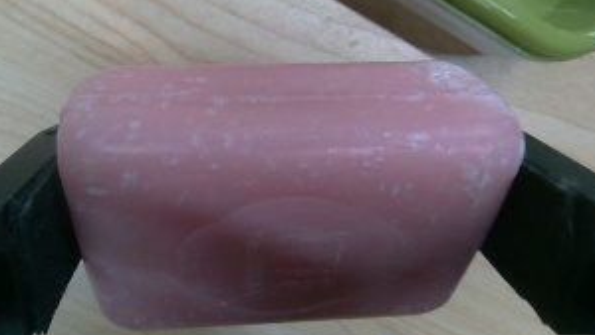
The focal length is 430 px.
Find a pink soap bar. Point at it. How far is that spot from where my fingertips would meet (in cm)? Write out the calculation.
Where the fingertips would meet: pixel (285, 151), depth ≈ 11.2 cm
Pink soap bar: pixel (284, 191), depth ≈ 6.3 cm
Forward = object depth - fingertip depth = 6.3 - 11.2 = -4.9 cm
Right of the fingertips ≈ -0.4 cm
Down from the fingertips ≈ 0.3 cm
Distance = √(forward² + right² + down²) = √((-4.9)² + (-0.4)² + 0.3²) = 4.9 cm
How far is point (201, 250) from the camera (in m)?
0.069
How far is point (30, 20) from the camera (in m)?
0.137
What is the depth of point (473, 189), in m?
0.065
